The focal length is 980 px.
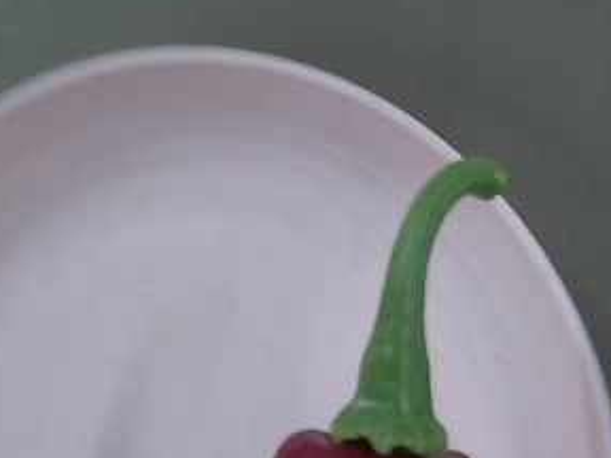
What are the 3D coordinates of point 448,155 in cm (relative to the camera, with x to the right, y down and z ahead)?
(3.4, -1.8, 23.7)

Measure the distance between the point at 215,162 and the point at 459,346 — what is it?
0.080 metres

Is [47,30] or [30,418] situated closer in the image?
[30,418]

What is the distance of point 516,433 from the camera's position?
240mm

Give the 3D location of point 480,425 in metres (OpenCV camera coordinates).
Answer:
(0.043, 0.048, 0.244)

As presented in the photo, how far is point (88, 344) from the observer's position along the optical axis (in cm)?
26.4

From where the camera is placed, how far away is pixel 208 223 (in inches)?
10.37

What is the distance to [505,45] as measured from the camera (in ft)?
0.875

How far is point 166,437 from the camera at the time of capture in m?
0.257

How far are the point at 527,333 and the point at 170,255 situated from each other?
3.74 inches

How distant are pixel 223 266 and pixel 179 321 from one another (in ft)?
0.062

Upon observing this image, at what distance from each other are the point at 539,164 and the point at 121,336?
12.0 cm

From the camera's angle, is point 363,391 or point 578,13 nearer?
point 363,391

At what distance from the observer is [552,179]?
259 millimetres

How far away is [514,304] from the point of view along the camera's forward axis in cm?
23.7

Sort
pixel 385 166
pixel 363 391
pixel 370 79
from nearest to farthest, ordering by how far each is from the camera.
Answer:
pixel 363 391
pixel 385 166
pixel 370 79

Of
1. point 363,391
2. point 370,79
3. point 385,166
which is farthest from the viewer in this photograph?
point 370,79

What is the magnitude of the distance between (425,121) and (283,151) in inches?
1.57

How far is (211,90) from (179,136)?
0.67 inches

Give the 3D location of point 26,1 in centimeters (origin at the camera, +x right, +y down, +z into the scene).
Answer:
(-8.3, -6.8, 29.2)

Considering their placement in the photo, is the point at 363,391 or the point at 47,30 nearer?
the point at 363,391

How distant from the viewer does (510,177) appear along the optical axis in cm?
26.0

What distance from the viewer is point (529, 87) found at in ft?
0.865
